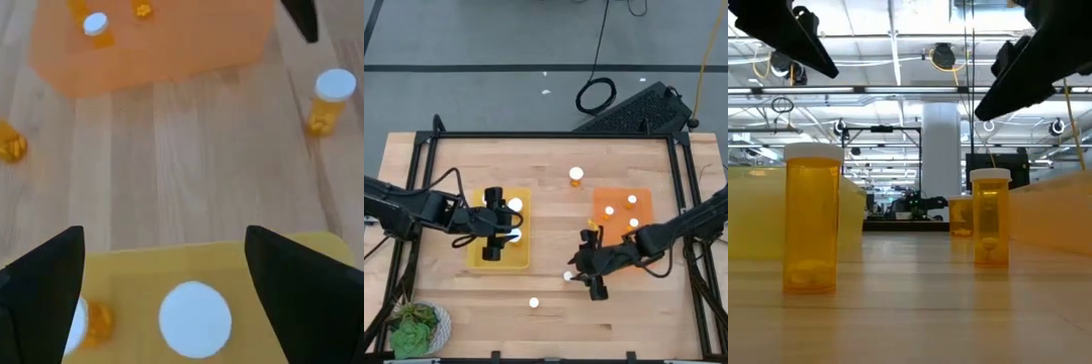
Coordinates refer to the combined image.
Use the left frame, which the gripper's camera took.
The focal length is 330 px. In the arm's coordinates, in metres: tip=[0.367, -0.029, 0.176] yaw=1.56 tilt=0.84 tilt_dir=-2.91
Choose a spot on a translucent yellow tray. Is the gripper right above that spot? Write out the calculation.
Translucent yellow tray: at (328, 245)
Where the gripper would land: (201, 292)
Gap right in the picture ≈ 0.080 m
Gap up in the picture ≈ 0.023 m
Picture right, in the arm's axes = (cos(yaw), sin(yaw)) = (cos(1.56), sin(1.56)) = (0.011, 1.000)
Picture up, in the arm's axes = (-sin(yaw), cos(yaw)) = (-1.000, 0.011)
Move = gap right * picture right + gap up * picture up = 0.080 * (0.011, 1.000) + 0.023 * (-1.000, 0.011) = (-0.022, 0.080) m
Goal = tip + move = (0.367, -0.029) + (-0.022, 0.080) = (0.345, 0.051) m
Distance to move = sqrt((-0.022)^2 + 0.080^2) = 0.083 m
Lined up (within 0.02 m)? 0.083 >= 0.02, so no
